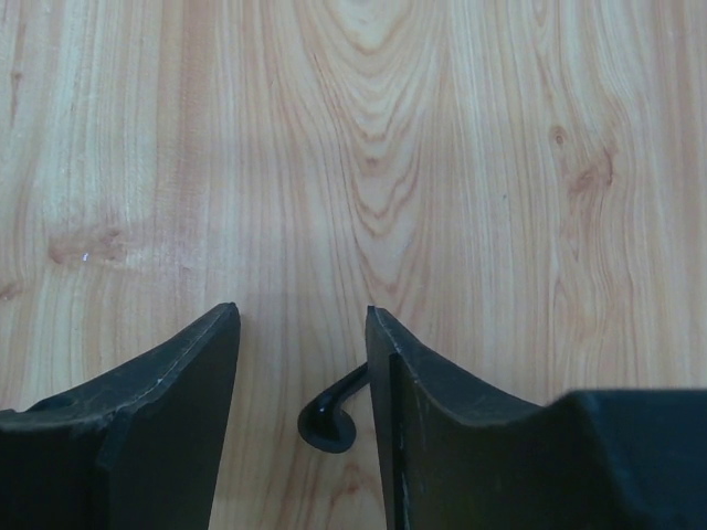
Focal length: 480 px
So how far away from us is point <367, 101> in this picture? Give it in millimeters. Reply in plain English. From the lens, point <367, 101> is about 176 millimeters away.
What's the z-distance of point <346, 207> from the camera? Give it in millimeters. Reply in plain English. The z-distance from the camera to point <346, 207> is 168 millimeters.
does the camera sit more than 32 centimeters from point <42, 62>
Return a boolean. false
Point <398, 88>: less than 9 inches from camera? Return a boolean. true
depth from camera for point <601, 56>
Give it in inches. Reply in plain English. The camera is separated from point <601, 56> by 7.7 inches.
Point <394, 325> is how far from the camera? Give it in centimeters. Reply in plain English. Point <394, 325> is at a depth of 12.5 centimeters.
